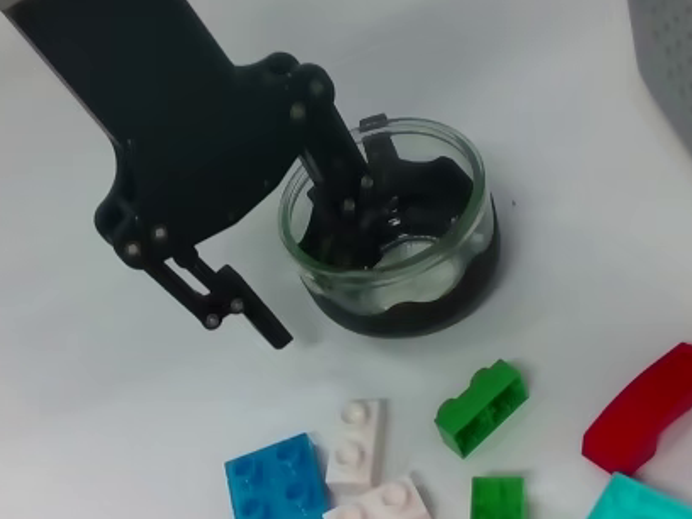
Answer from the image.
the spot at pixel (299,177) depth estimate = 15 in
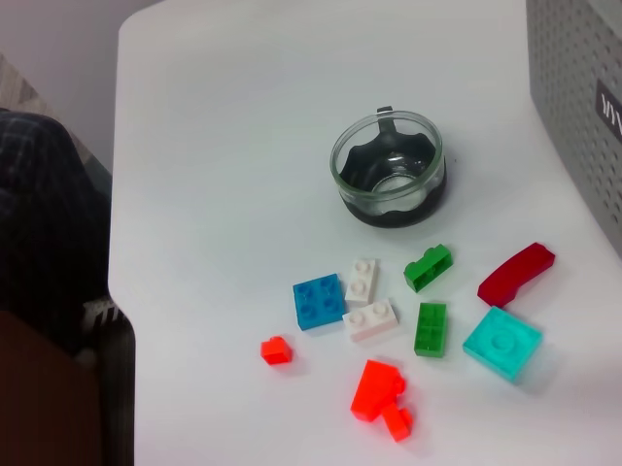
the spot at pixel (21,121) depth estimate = 44 in
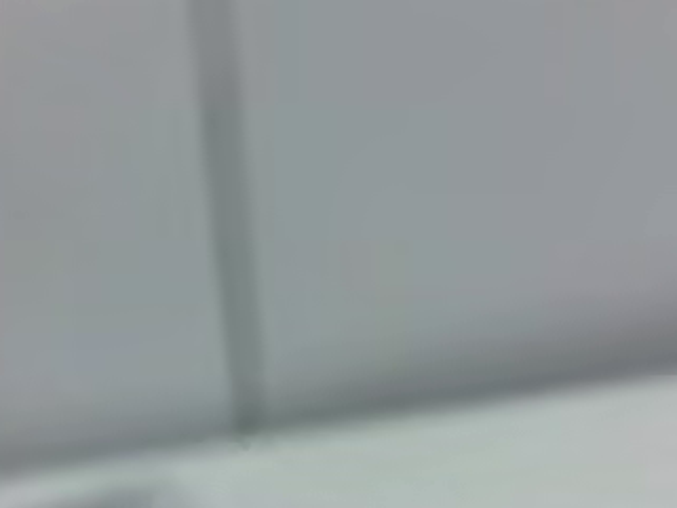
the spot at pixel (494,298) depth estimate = 31 in
